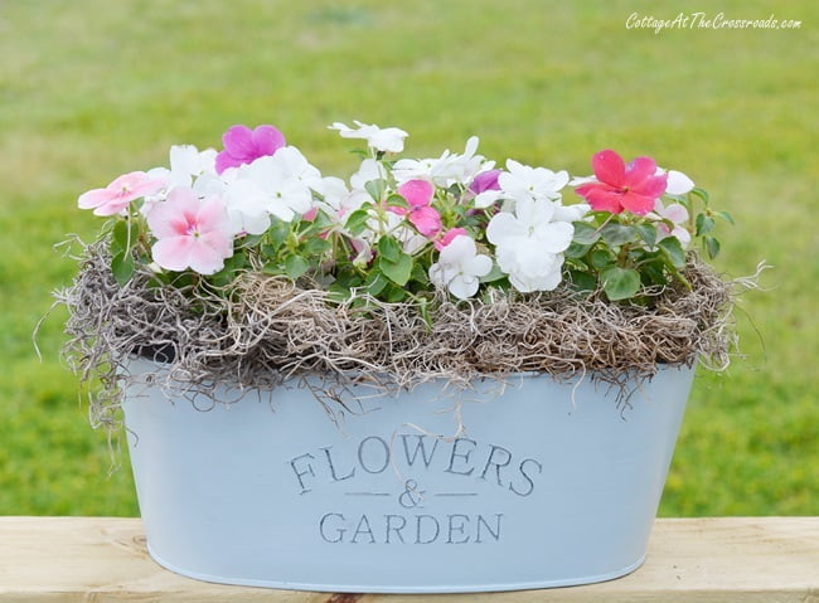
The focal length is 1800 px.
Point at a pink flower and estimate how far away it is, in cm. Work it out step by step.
Pixel: (623, 184)
Edges: (577, 186), (665, 185)
Apparent size = √((665 - 577)² + (186 - 185)²) = 88 px
Real size ≈ 4.6 cm
Distance = focal length · real size / apparent size = 1800 · 4.6 / 88 = 94.1 cm
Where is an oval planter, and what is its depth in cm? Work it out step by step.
Pixel: (406, 486)
Edges: (139, 491), (663, 476)
Apparent size = √((663 - 139)² + (491 - 476)²) = 524 px
Real size ≈ 27.5 cm
Distance = focal length · real size / apparent size = 1800 · 27.5 / 524 = 94.5 cm
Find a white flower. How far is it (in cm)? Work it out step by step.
Pixel: (269, 189)
Edges: (227, 207), (318, 170)
Apparent size = √((318 - 227)² + (207 - 170)²) = 98 px
Real size ≈ 5.1 cm
Distance = focal length · real size / apparent size = 1800 · 5.1 / 98 = 93.7 cm
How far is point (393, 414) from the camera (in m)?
0.921
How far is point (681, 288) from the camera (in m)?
0.975
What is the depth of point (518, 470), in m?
0.934
